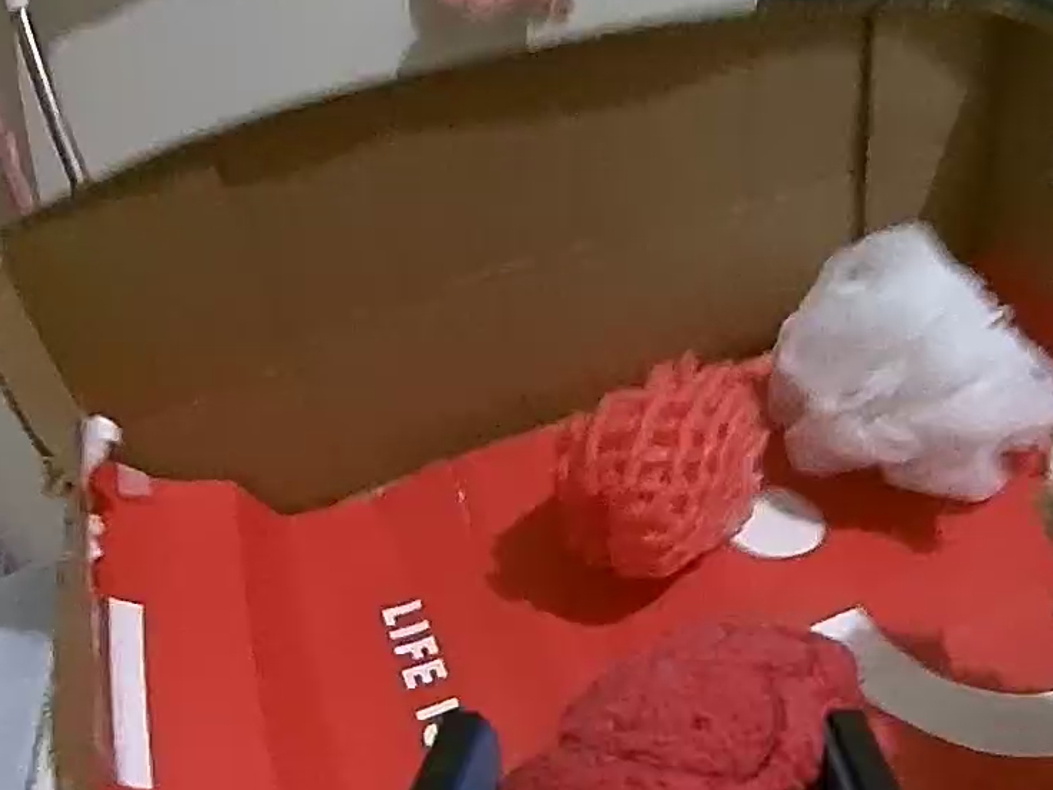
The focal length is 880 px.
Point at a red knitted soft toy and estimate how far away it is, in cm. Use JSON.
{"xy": [661, 470], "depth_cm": 23.2}
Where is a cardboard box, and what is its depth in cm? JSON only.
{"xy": [319, 302], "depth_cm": 24.7}
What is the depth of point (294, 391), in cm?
26.1
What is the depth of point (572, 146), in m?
0.250
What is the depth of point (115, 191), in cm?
19.5
